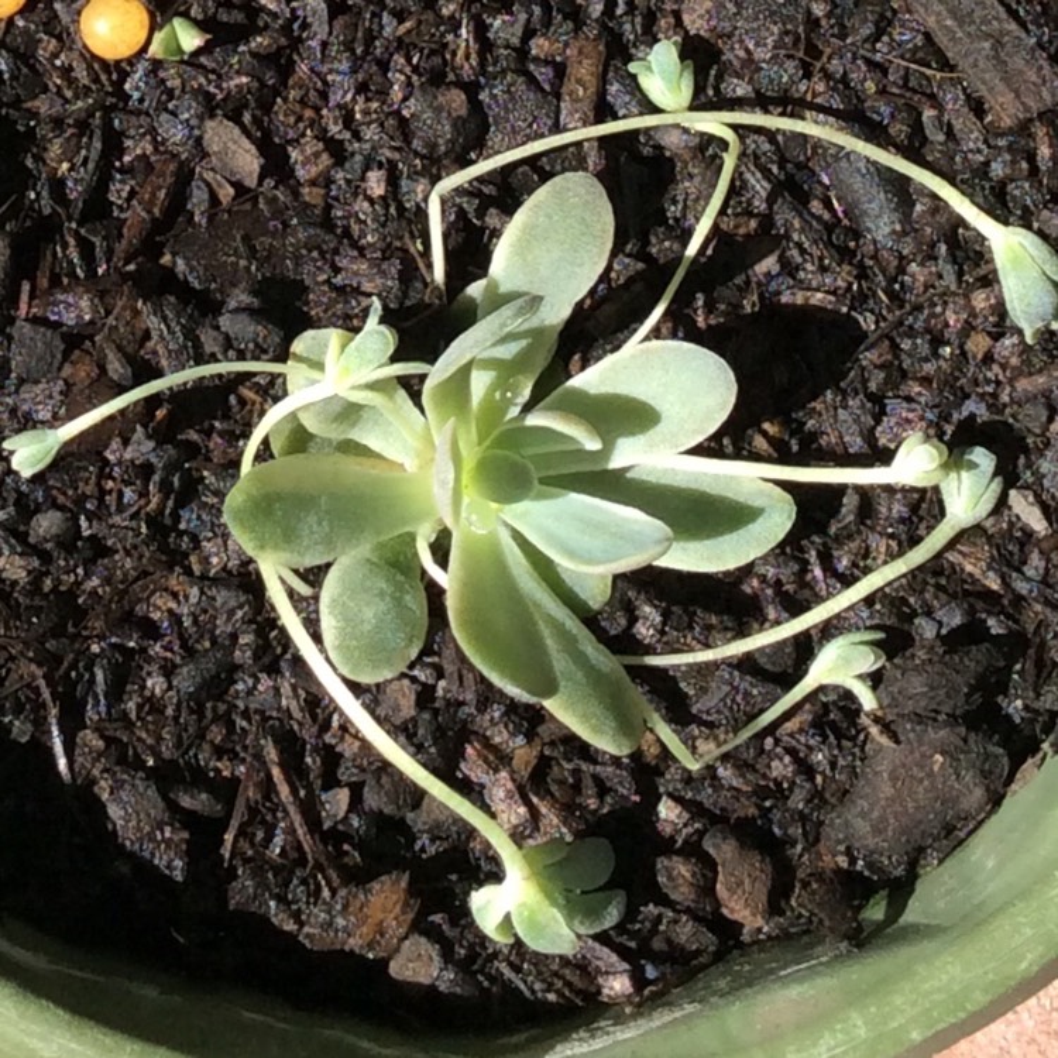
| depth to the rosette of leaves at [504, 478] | 4.5 in. |
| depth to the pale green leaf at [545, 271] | 4.7 in. |
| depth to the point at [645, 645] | 4.9 in. |
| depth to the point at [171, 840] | 4.7 in. |
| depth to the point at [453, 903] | 4.9 in. |
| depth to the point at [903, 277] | 5.0 in. |
